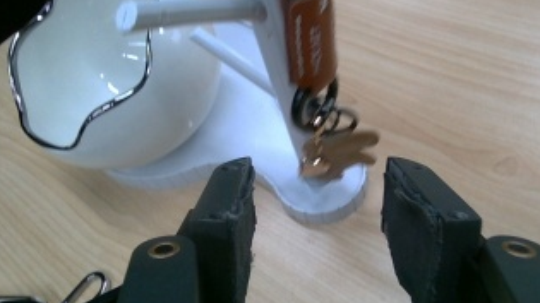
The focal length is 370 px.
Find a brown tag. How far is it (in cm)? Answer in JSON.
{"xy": [309, 12], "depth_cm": 12.0}
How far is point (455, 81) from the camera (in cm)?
25.7
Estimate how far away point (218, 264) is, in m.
0.07
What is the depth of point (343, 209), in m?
0.22
